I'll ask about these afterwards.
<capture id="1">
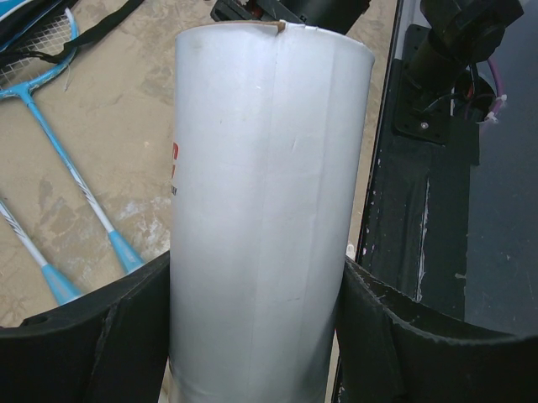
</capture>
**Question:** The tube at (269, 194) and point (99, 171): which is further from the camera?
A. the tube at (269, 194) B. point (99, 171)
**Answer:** B

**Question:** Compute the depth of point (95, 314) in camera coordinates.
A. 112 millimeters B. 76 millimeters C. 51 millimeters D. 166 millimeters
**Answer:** B

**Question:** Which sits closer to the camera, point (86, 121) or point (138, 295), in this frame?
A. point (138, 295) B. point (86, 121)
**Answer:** A

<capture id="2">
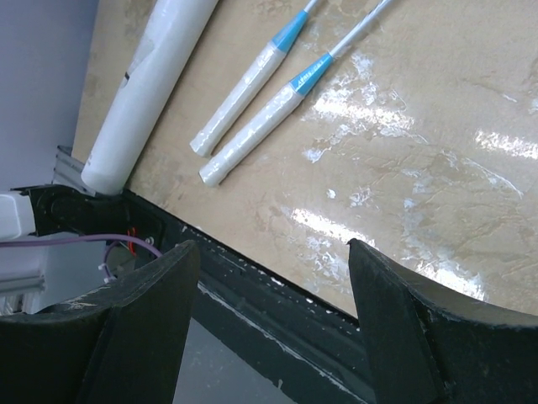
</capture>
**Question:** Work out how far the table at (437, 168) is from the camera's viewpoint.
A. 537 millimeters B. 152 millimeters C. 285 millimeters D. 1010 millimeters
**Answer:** C

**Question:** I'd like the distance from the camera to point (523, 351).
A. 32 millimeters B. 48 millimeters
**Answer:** B

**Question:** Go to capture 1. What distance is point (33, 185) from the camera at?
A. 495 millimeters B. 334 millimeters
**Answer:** B

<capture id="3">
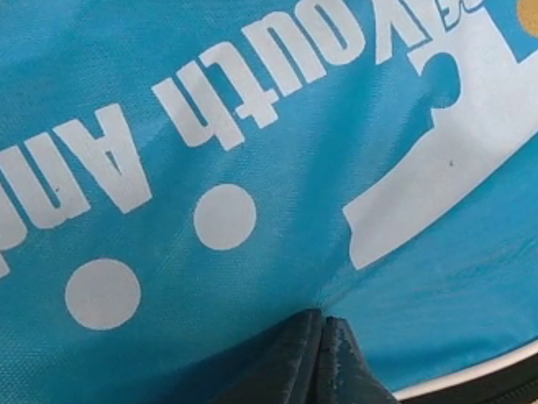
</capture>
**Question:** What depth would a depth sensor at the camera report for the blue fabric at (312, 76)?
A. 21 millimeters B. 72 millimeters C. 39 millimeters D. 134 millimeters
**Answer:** D

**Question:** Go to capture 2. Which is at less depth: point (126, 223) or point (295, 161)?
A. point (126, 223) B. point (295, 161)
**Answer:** B

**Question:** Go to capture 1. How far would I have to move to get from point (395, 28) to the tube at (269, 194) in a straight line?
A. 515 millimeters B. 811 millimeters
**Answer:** A

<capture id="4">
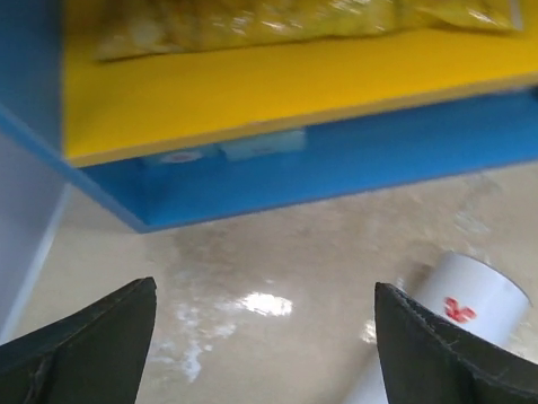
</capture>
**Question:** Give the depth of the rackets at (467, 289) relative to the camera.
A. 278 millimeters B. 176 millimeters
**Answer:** A

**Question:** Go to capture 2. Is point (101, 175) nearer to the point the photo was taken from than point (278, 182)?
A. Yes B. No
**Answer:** B

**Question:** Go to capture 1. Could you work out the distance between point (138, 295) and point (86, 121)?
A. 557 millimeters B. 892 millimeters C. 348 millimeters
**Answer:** C

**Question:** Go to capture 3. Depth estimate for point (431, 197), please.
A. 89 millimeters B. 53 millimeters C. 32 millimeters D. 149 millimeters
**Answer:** D

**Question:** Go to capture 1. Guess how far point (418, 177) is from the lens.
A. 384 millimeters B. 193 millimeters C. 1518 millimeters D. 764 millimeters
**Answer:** A

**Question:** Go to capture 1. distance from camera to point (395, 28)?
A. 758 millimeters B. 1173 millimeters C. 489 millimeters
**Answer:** C

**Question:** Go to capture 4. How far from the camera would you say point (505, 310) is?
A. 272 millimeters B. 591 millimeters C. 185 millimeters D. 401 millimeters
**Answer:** A

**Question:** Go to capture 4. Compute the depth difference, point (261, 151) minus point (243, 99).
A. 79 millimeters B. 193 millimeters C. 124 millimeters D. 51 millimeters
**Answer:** C

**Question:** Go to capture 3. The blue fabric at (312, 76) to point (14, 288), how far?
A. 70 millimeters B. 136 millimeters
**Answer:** A

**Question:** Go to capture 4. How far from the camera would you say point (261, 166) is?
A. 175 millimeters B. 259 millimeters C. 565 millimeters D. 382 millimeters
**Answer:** D

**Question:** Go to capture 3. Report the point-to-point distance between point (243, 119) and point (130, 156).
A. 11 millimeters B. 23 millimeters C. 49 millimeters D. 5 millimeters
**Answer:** B

